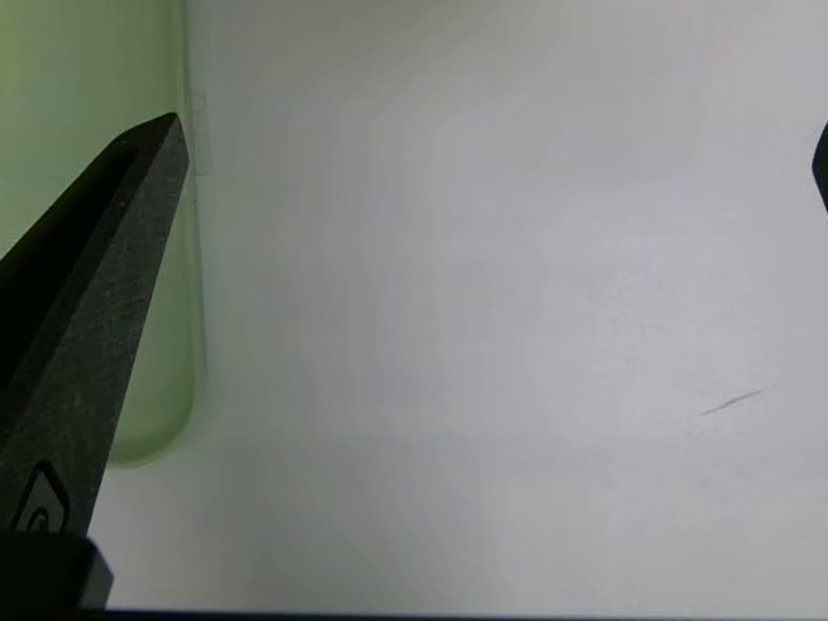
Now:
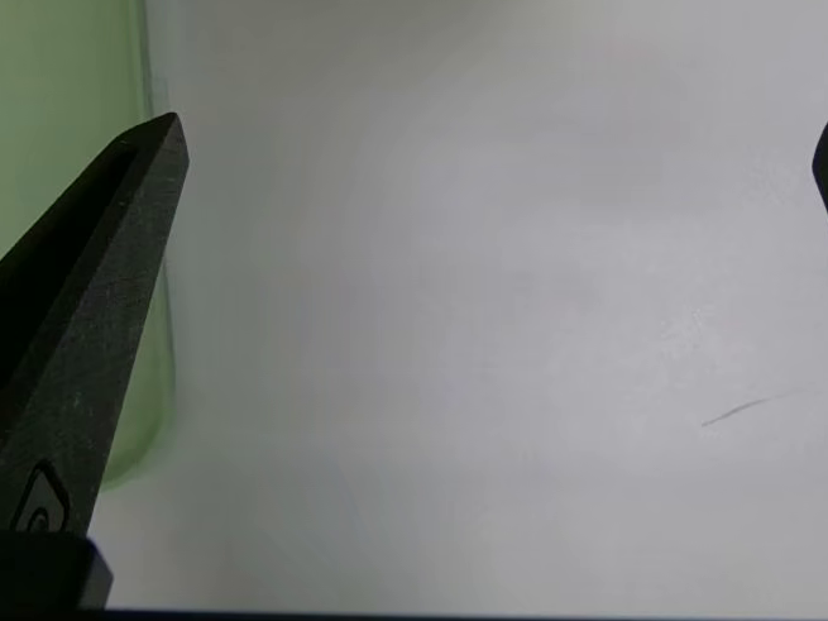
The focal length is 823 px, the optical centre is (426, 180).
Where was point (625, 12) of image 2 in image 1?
[637, 22]
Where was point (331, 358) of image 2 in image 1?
[354, 346]
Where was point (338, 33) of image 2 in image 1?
[365, 39]
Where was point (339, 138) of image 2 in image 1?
[365, 138]
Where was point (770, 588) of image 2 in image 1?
[767, 572]
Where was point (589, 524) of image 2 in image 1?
[596, 507]
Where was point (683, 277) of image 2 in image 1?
[688, 274]
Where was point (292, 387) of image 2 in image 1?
[316, 373]
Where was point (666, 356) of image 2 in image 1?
[672, 348]
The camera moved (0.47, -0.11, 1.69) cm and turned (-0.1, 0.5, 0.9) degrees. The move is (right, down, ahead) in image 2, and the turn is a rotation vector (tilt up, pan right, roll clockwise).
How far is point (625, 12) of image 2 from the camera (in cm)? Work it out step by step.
Match in image 1: (637, 22)
Lens distortion: small
Corrected for the turn = (637, 22) rotated by (0.1, -0.5, -0.9) degrees = (627, 18)
Shift in y = 18 − 12 = 6 px, too small to triangulate
Estimated depth ≈ 27.6 cm
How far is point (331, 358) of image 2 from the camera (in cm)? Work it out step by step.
Match in image 1: (354, 346)
Lens distortion: small
Corrected for the turn = (354, 346) rotated by (0.1, -0.5, -0.9) degrees = (349, 346)
Shift in x = 349 − 331 = 18 px
Pixels from centre = 349 − 426 = -77 px
Depth = (focal length × move right − pixels from centre × move ahead) / shift = (823 × 0.47 − (-77) × 1.69) / 18 = (386.81 − (-130.13)) / 18 = 516.94 / 18 = 28.7 cm
